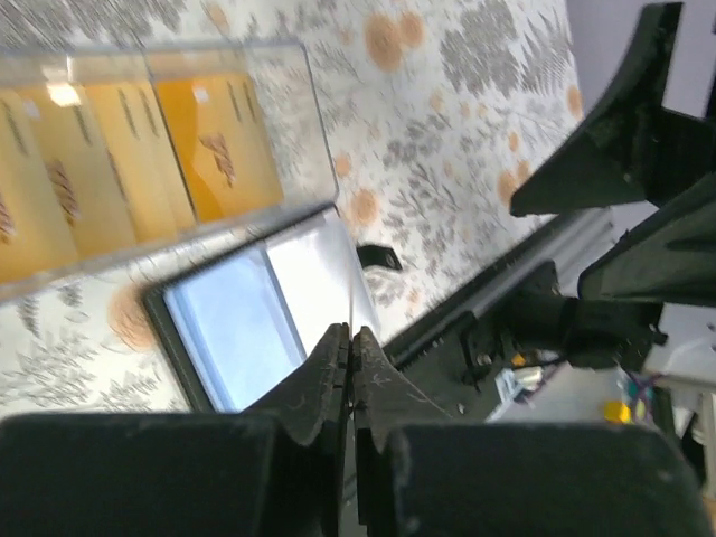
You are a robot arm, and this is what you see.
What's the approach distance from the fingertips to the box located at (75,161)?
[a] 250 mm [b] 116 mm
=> [b]
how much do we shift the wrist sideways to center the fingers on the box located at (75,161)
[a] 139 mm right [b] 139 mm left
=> [b]
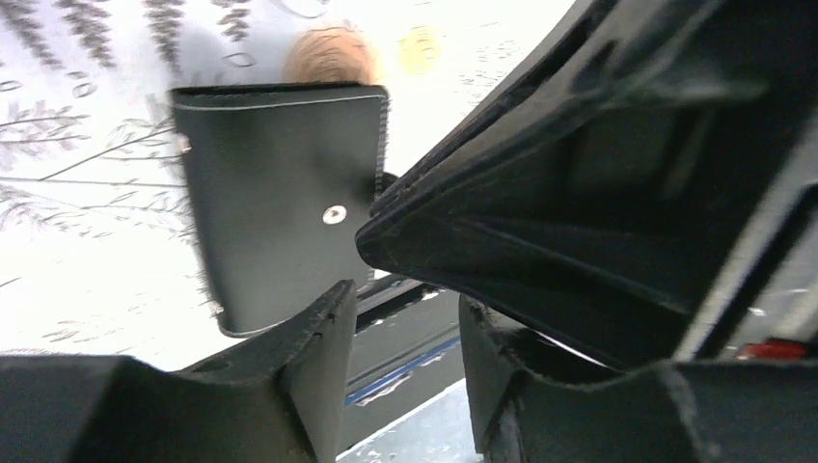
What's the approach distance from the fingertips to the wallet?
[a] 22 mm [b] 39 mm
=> [b]
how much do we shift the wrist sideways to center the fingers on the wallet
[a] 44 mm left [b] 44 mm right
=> [a]
